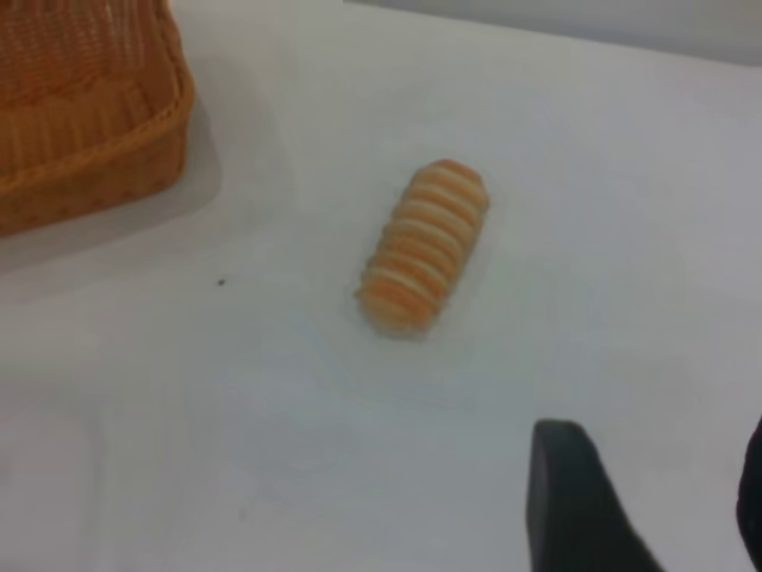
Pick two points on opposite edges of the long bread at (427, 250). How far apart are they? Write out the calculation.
Actual span: about 6.2 cm
Edges: (384, 230), (463, 268)
Span in pixels = sqrt((463 - 384)^2 + (268 - 230)^2) = 88 px
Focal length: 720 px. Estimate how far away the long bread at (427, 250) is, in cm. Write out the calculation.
Distance = focal length * actual span / span in pixels = 720 * 6.2 / 88 = 50.7 cm
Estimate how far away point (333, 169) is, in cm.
59.1
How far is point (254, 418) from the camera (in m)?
0.479
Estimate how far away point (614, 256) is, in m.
0.542
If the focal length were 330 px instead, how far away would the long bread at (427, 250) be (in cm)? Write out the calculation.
Distance = focal length * actual span / span in pixels = 330 * 6.2 / 88 = 23.2 cm
